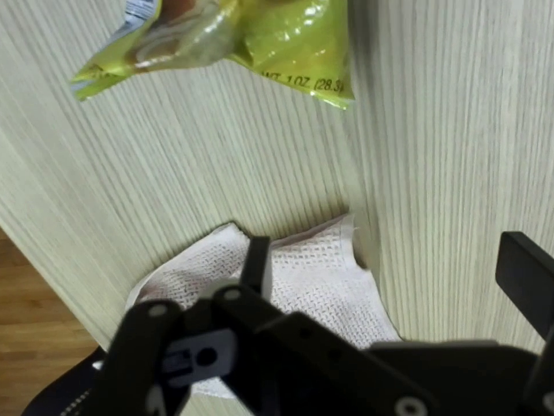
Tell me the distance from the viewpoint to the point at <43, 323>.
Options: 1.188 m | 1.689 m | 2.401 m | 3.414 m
1.689 m
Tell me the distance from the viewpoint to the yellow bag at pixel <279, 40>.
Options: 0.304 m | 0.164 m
0.164 m
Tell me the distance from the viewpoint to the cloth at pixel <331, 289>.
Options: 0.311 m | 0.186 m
0.311 m
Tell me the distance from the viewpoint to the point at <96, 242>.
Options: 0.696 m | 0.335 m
0.335 m
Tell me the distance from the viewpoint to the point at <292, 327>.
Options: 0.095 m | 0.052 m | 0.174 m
0.095 m
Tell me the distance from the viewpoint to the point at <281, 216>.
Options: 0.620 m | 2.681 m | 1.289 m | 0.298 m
0.298 m
